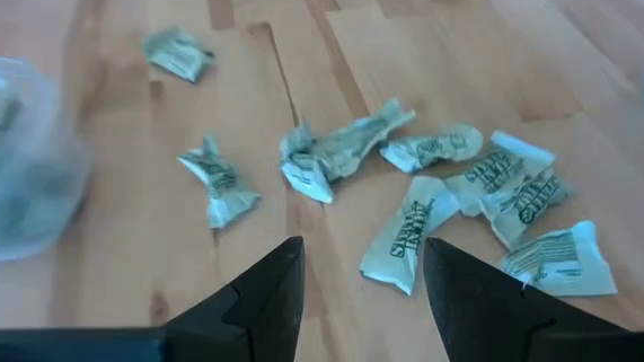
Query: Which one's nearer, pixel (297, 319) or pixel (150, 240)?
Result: pixel (297, 319)
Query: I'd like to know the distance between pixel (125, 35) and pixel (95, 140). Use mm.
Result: 100
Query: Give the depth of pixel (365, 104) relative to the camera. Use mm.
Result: 229
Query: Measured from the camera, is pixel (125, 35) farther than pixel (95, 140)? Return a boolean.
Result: True
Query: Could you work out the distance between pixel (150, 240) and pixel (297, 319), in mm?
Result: 118
